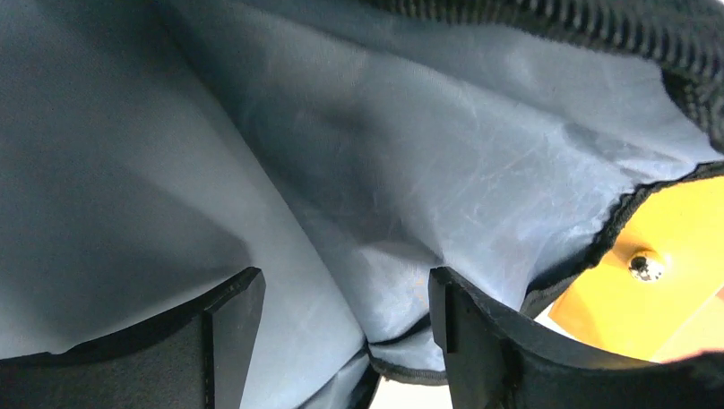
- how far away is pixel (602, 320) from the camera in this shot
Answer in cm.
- About 31.0cm.
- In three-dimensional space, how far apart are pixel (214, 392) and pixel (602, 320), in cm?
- About 32.0cm.
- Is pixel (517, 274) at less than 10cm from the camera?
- No.
